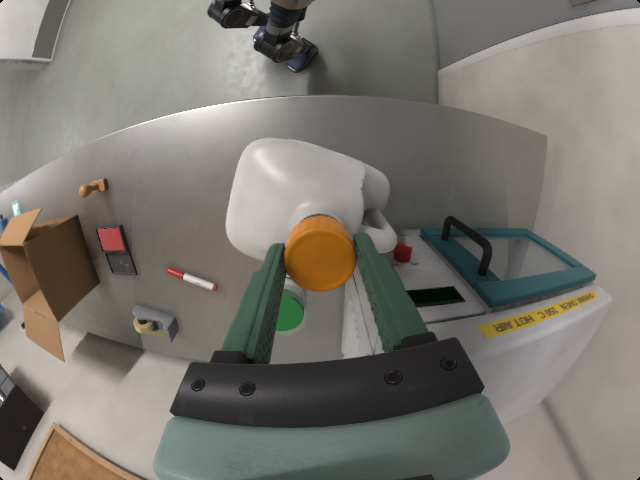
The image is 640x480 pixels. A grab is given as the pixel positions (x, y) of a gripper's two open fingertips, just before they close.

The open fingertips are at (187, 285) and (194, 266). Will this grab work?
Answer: Yes

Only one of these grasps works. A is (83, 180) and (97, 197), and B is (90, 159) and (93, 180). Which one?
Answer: A

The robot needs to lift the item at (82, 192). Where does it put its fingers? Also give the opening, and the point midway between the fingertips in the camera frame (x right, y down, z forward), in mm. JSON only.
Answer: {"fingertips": [[87, 179], [91, 199]], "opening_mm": 50, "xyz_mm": [-544, -120, 370]}

